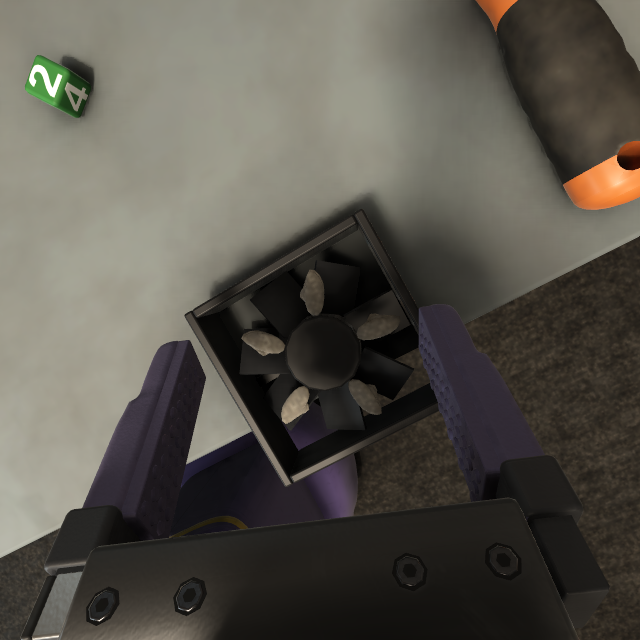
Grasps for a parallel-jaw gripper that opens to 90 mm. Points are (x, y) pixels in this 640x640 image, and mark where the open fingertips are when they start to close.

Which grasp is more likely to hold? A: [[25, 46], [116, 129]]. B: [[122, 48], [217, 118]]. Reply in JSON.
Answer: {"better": "A", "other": "misses"}

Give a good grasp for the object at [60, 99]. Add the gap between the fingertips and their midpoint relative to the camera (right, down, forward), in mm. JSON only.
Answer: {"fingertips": [[14, 123], [126, 67]], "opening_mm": 57, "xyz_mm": [-107, -96, 180]}

